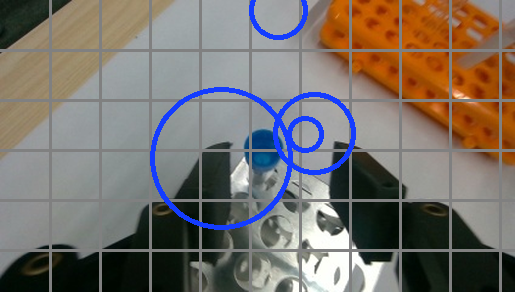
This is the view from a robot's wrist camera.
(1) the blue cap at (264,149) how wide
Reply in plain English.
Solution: The width across the blue cap at (264,149) works out to 16 mm.
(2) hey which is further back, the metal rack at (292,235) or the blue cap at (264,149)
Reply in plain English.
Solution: Ranking the metal rack at (292,235) and the blue cap at (264,149) by depth, the farther comes out as the metal rack.
